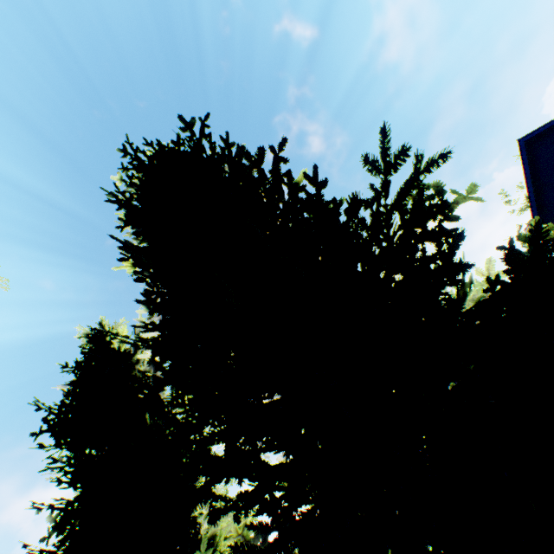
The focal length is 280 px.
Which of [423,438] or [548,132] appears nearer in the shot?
[423,438]

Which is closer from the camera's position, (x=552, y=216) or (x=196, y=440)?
(x=196, y=440)

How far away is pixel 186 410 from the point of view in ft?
5.01

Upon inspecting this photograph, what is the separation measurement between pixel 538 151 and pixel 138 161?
24783 mm

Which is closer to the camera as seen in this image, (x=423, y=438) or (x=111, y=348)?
(x=423, y=438)

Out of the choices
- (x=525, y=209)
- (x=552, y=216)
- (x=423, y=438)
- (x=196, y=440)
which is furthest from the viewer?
(x=525, y=209)

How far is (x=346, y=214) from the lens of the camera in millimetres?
2381

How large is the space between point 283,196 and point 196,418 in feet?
12.7

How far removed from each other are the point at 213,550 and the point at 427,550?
184 inches

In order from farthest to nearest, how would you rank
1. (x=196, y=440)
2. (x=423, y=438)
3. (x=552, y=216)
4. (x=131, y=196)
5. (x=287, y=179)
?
(x=552, y=216) → (x=131, y=196) → (x=287, y=179) → (x=423, y=438) → (x=196, y=440)

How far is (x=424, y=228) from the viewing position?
281cm

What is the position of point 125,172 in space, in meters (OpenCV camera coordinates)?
(-3.84, -2.66, 7.05)

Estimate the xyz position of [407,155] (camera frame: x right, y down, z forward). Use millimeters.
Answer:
(971, -906, 2064)

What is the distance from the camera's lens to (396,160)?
2.16 m

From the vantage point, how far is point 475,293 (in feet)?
11.7

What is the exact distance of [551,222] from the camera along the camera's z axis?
59.9ft

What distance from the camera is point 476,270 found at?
3814mm

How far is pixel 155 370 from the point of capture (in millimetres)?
3383

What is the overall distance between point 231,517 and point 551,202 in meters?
24.8

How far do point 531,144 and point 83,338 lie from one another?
93.8 feet

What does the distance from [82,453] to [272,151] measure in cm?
857

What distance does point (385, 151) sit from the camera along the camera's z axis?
2.23m

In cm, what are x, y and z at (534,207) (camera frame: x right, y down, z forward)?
(1723, -466, 1853)
